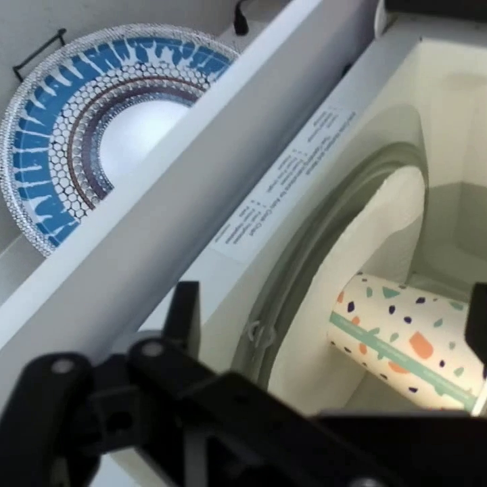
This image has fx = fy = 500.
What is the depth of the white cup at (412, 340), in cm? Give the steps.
Real span ≈ 7.1 cm
Endpoints: (397, 391), (427, 291)
Apparent span = √((427 − 397)² + (391 − 291)²) = 104 px
Distance = focal length × real span ÷ apparent span = 500 × 7.1 ÷ 104 = 34.1 cm
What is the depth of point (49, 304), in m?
0.227
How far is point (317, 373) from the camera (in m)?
0.371
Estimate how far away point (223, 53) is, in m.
0.765
